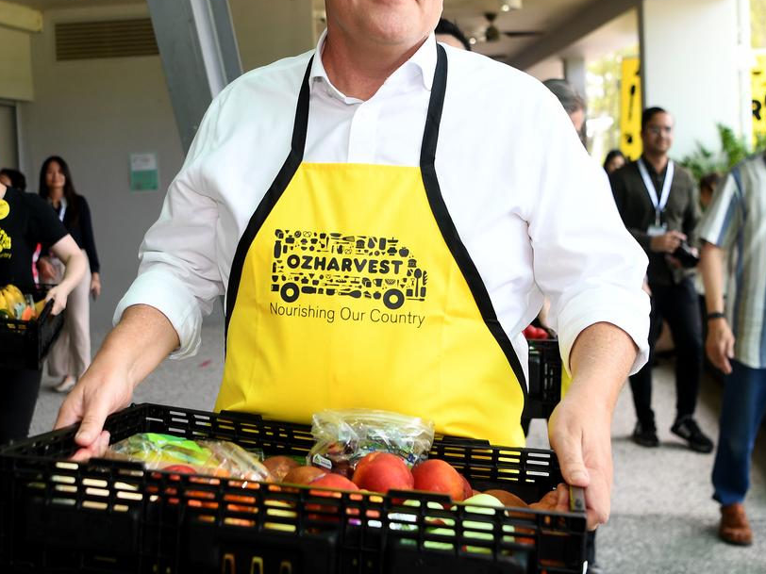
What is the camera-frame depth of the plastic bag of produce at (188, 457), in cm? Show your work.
Edges: (107, 449), (266, 467)
Actual span across the line of sight ≈ 23.8 cm
Span in the image = √((266 − 107)² + (467 − 449)²) = 160 px
Focal length ≈ 920 px
Depth = focal length × actual span ÷ span in the image = 920 × 23.8 ÷ 160 = 136.8 cm
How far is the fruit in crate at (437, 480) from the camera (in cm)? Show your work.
Edges: (411, 471), (469, 487)
Actual span across the line of sight ≈ 8.6 cm
Span in the image = √((469 − 411)² + (487 − 471)²) = 60 px
Depth = focal length × actual span ÷ span in the image = 920 × 8.6 ÷ 60 = 131.9 cm
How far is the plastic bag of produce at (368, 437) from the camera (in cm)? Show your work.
Edges: (312, 440), (434, 440)
Actual span across the line of sight ≈ 18.8 cm
Span in the image = 434 − 312 = 122 px
Depth = focal length × actual span ÷ span in the image = 920 × 18.8 ÷ 122 = 141.8 cm
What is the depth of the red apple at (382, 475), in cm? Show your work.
Edges: (351, 477), (413, 477)
Actual span across the line of sight ≈ 8.7 cm
Span in the image = 413 − 351 = 62 px
Depth = focal length × actual span ÷ span in the image = 920 × 8.7 ÷ 62 = 129.1 cm
